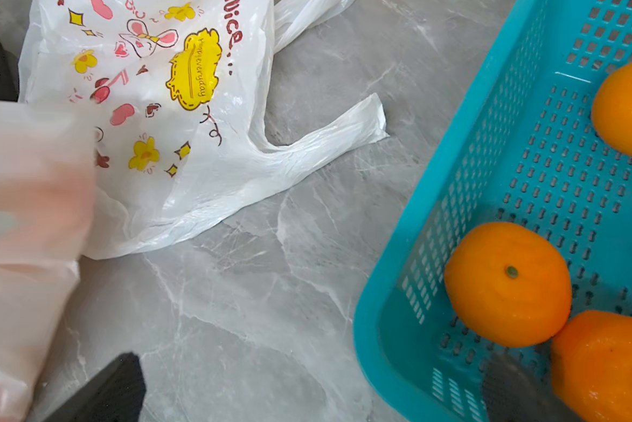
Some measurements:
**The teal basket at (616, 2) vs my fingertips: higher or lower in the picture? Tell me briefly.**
The teal basket at (616, 2) is higher in the picture.

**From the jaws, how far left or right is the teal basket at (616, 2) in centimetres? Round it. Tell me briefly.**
About 25 centimetres right, I think.

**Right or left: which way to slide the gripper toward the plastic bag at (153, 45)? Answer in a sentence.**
That's left.

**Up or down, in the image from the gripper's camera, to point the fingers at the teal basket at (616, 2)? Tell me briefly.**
Should be up.

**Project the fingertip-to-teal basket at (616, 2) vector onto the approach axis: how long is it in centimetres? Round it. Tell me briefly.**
About 26 centimetres along the axis.

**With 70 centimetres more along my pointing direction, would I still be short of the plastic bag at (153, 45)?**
No.

